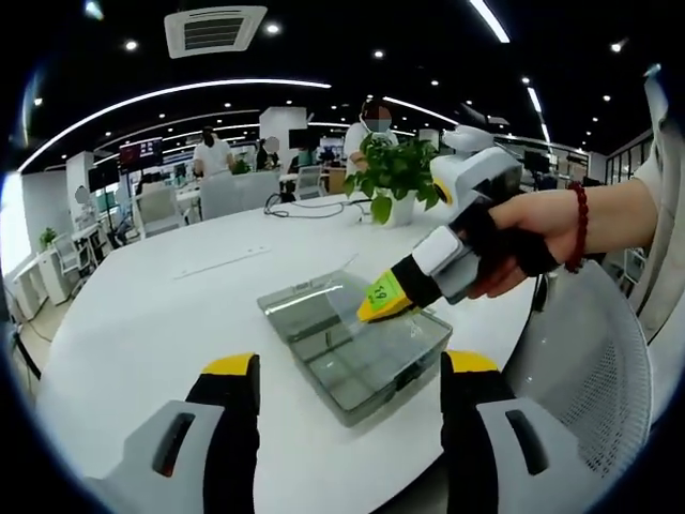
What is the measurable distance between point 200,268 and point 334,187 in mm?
4216

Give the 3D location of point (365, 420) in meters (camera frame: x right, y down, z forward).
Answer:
(0.017, 0.163, 0.181)

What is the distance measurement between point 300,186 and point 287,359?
2.967 metres

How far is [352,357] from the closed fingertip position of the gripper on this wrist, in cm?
16.0

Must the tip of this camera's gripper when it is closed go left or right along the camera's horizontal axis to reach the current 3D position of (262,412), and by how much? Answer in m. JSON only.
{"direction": "left", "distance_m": 0.093}

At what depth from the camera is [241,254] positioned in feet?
1.834

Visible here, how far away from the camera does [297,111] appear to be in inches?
190.17

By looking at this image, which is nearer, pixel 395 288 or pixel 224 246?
pixel 395 288

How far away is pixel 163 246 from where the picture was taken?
644 mm

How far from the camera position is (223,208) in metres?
1.027

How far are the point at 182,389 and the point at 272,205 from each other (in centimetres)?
102.4

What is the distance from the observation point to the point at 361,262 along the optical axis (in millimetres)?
506

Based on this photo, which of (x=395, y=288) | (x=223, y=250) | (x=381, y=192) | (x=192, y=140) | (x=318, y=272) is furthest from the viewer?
(x=192, y=140)

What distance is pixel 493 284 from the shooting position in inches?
6.23

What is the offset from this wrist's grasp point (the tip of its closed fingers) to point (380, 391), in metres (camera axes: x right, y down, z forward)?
(0.025, 0.059, 0.055)

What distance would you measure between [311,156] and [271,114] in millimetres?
2392

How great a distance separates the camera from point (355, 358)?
0.259 m

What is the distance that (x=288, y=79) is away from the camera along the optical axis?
331.4 centimetres

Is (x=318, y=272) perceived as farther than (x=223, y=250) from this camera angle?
No

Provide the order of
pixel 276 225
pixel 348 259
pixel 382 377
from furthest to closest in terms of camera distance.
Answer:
pixel 276 225 → pixel 348 259 → pixel 382 377

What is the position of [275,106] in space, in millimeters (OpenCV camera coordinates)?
(-1840, -3783, 4580)

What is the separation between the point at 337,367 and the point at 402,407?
9.1cm

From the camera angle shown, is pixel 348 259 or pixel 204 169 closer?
pixel 348 259

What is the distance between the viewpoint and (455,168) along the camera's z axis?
0.506 ft

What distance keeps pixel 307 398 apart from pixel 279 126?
5931mm

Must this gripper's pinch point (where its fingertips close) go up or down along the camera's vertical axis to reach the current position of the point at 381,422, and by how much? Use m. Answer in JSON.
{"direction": "down", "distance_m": 0.106}

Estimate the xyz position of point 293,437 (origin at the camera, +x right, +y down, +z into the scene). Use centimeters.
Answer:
(-5.2, 17.4, 16.0)
